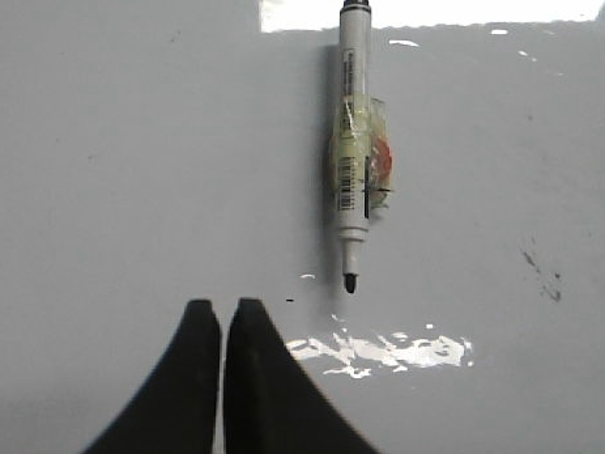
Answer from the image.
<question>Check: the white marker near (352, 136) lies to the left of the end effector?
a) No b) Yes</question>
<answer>a</answer>
